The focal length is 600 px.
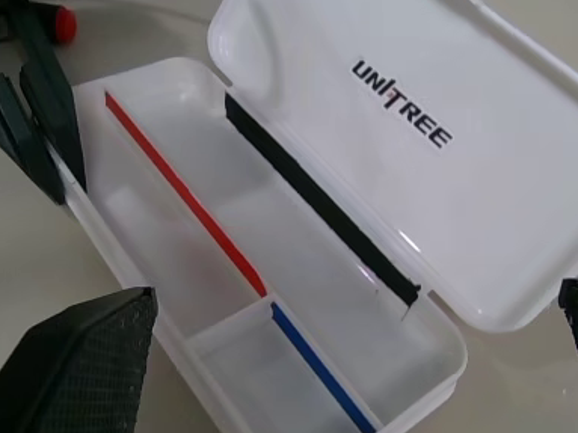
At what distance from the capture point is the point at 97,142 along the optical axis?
0.267 m

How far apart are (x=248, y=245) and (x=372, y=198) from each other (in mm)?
55

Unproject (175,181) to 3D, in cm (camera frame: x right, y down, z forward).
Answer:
(-4.6, -1.4, 24.9)

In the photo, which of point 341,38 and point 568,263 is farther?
point 341,38

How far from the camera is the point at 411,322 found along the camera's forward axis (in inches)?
9.05

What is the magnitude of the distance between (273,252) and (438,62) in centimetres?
9.8

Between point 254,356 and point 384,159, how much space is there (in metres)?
0.095

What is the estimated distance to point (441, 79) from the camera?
0.229 meters

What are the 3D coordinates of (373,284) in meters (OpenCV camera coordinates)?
(0.034, 0.028, 0.240)

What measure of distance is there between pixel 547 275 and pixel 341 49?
123 mm

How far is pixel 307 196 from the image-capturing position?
0.846 feet

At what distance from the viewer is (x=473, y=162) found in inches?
8.81

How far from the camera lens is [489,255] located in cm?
22.2

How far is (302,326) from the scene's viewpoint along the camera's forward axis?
21.2 centimetres

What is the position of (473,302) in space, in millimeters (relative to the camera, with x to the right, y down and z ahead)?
(71, 33, 226)

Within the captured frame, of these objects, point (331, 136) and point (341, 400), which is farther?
point (331, 136)

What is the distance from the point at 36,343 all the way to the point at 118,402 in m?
0.016

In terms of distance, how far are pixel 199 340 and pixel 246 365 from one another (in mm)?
20

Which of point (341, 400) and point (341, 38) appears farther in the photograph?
point (341, 38)

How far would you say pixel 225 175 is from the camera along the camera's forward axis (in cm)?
26.8

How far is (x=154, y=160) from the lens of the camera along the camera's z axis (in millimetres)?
259
